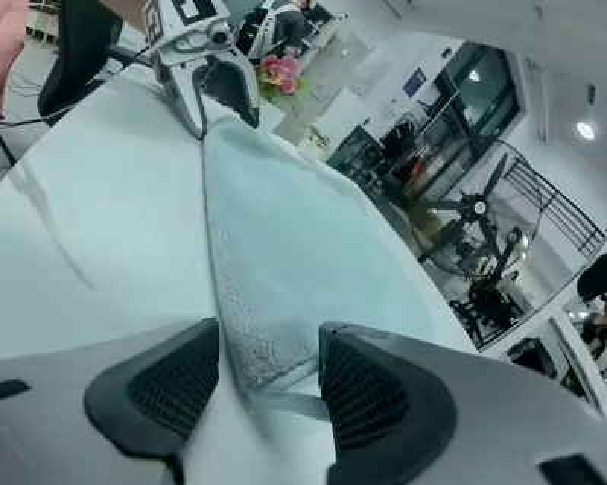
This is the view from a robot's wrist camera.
<question>Which one is closer up, point [218, 8] or point [376, 102]?</question>
<answer>point [218, 8]</answer>
<question>distance camera point [409, 84]</question>
<answer>302.0 cm</answer>
<question>Checking: how far is point [82, 318] from my camera right now?</question>
<answer>7.1 cm</answer>
<question>quick check: point [172, 288] or point [180, 98] closer to cam?</question>
<answer>point [172, 288]</answer>
<question>What depth would a depth sensor at the camera report for point [411, 164]?</question>
<answer>458.0 cm</answer>
